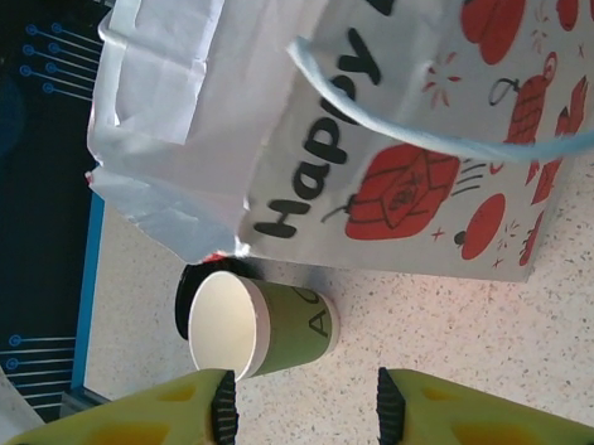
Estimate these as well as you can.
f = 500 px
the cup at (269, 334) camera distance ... 36.5 centimetres
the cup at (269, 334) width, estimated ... 7.1 centimetres
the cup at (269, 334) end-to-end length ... 12.7 centimetres
